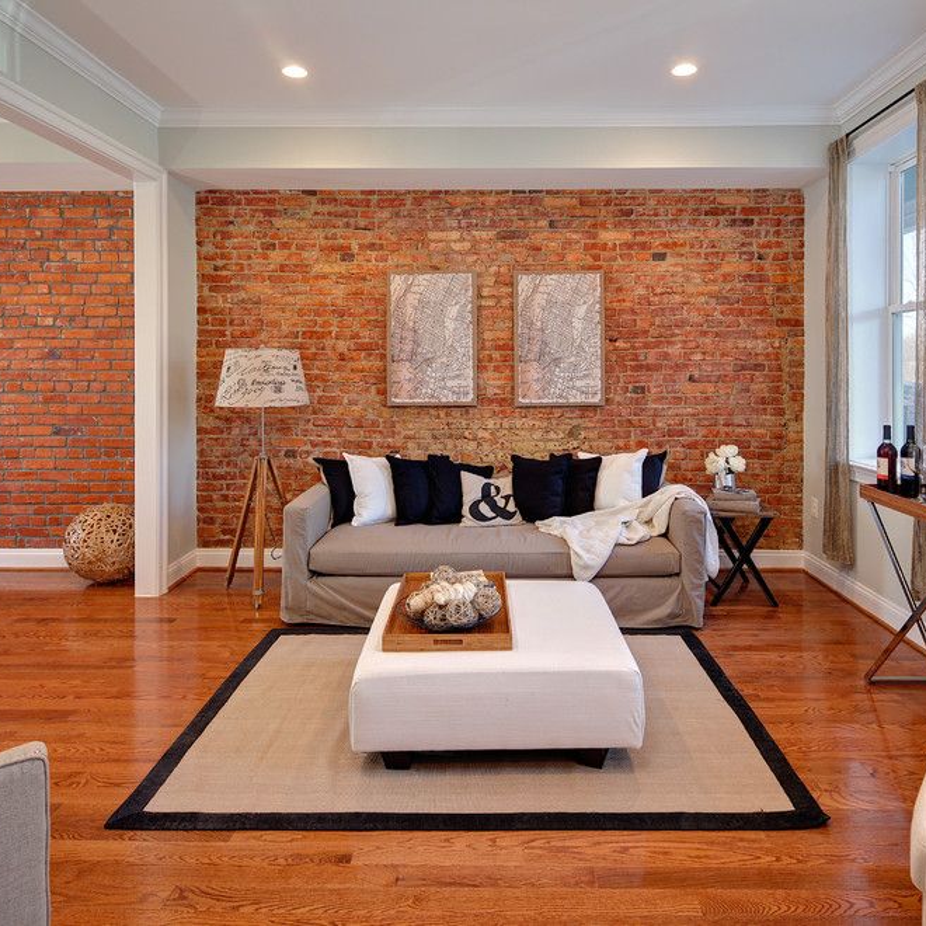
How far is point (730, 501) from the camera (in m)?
5.102
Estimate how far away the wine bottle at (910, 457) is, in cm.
360.5
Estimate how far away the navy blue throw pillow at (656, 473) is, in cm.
519.9
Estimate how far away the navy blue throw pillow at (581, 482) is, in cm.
514.8
